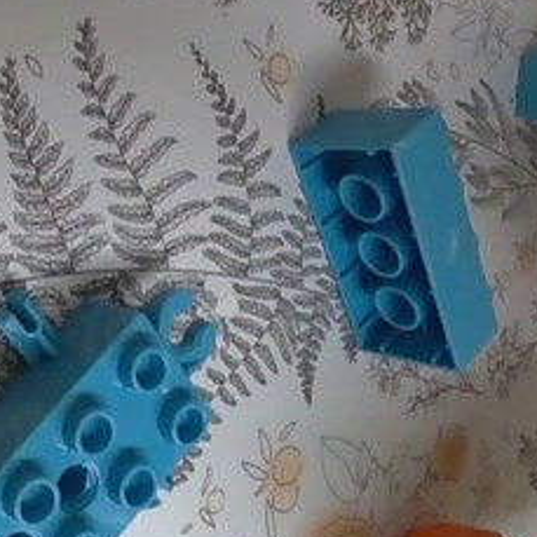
1. Keeping the camera still, which direction would the shorter blue brick seen at x=383, y=191 have to move to be centred left-to-right in the image? Answer left or right.
left
2. Is a finger opening of 20 mm too small for the shorter blue brick seen at x=383, y=191? Reply YES or NO.
YES
